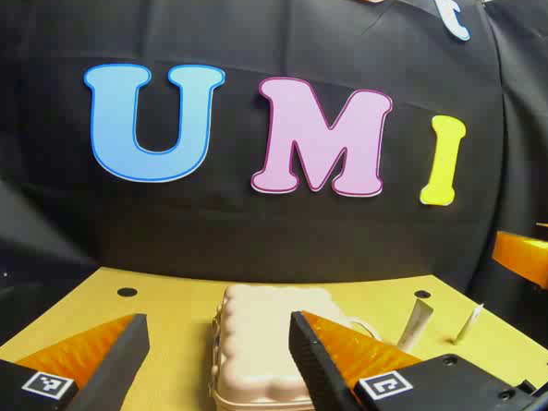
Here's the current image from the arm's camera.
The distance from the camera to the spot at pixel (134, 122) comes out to 62 cm.
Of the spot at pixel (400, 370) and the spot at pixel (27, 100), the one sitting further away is the spot at pixel (27, 100).
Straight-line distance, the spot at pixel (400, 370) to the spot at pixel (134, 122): 72 cm.
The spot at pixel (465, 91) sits 80 cm from the camera.
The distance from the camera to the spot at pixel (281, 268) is 83 cm.
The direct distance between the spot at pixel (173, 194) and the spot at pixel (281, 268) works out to 38 cm.
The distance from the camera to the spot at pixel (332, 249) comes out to 83 cm.
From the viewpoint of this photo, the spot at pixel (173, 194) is 70 cm away.
